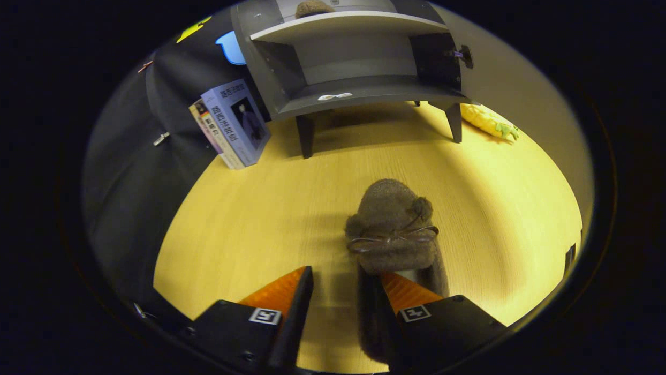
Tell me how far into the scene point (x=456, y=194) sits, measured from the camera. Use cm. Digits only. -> 21.7
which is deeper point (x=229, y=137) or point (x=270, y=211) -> point (x=229, y=137)
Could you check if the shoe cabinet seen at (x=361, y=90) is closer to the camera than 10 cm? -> No
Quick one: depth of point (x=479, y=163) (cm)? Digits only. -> 24.4
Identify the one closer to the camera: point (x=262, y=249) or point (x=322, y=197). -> point (x=262, y=249)
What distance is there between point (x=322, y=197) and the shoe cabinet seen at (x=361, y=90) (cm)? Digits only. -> 23.4
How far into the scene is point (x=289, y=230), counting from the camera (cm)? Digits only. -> 24.9
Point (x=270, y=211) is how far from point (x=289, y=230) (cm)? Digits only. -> 6.2
